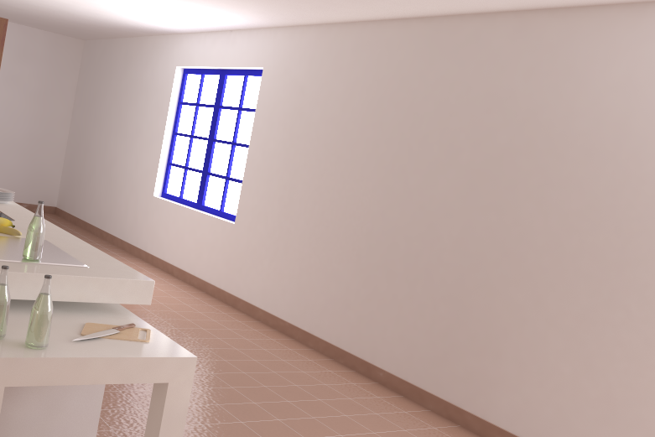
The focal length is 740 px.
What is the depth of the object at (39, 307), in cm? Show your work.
Edge pixels: (47, 274), (35, 348)
Actual size ≈ 23.7 cm
Apparent size = √((47 − 35)² + (348 − 274)²) = 75 px
Depth = focal length × actual size ÷ apparent size = 740 × 23.7 ÷ 75 = 233.8 cm
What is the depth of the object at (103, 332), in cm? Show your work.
Edge pixels: (73, 341), (134, 324)
Actual size ≈ 22.4 cm
Apparent size = √((134 − 73)² + (341 − 324)²) = 63 px
Depth = focal length × actual size ÷ apparent size = 740 × 22.4 ÷ 63 = 263.1 cm
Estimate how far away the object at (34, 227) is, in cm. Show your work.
Edge pixels: (39, 200), (31, 261)
Actual size ≈ 23.7 cm
Apparent size = √((39 − 31)² + (261 − 200)²) = 62 px
Depth = focal length × actual size ÷ apparent size = 740 × 23.7 ÷ 62 = 282.9 cm
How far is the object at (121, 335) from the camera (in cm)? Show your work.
Edge pixels: (82, 328), (150, 335)
Actual size ≈ 24.6 cm
Apparent size = √((150 − 82)² + (335 − 328)²) = 68 px
Depth = focal length × actual size ÷ apparent size = 740 × 24.6 ÷ 68 = 267.7 cm
